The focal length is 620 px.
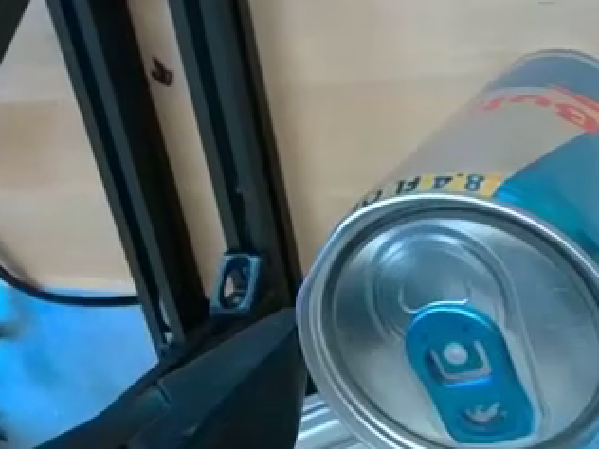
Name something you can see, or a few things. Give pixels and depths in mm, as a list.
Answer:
- silver-and-blue can (512, 338): 93 mm

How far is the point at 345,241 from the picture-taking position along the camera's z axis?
0.324ft

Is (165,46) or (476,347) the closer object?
(476,347)

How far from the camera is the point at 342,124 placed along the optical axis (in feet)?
0.787

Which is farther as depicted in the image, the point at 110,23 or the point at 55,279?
the point at 55,279

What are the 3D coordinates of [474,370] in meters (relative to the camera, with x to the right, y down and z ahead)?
(0.028, 0.024, 0.096)

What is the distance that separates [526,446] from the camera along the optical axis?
99 mm

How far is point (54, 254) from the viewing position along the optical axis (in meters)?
0.349

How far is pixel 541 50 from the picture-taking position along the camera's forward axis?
19.2 centimetres

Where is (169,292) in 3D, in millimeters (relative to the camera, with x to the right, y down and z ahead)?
(-58, 32, 301)

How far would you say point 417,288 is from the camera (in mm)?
97

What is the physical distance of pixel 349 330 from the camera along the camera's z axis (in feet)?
0.345

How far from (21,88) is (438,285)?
10.48 inches

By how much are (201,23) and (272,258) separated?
3.74 inches

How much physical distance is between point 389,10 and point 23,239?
24.0 centimetres

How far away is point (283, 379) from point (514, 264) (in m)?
0.039

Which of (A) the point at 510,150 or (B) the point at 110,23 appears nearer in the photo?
(A) the point at 510,150

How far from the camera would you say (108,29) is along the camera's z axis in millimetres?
260
